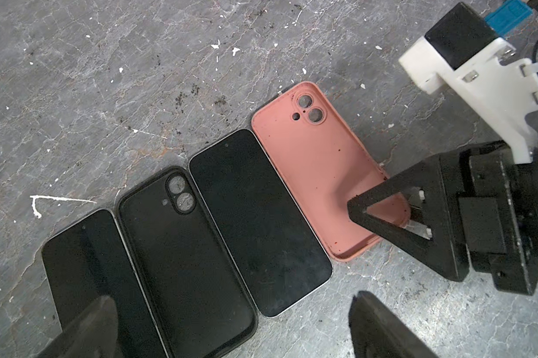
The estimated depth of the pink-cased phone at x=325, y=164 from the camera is 27.8 cm.
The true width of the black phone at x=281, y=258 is 7.1 cm.
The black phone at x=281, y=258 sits 25.1 cm from the camera.
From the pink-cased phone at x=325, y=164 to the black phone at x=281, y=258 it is 9.1 cm.
